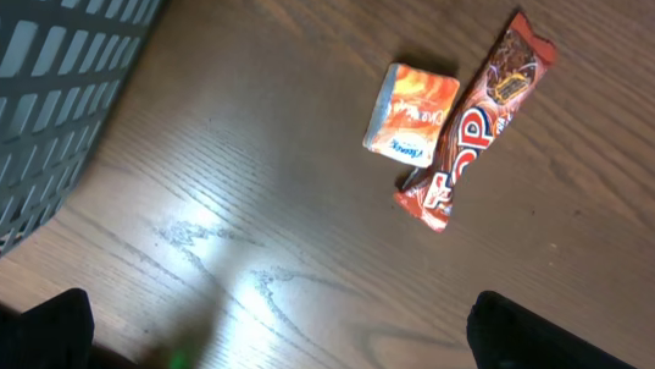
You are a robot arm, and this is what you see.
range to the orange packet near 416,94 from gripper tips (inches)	10.1
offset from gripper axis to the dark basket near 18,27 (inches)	left 4.3, up 2.1
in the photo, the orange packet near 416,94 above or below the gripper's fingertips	above
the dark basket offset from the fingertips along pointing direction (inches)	4.1
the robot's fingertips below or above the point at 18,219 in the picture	below
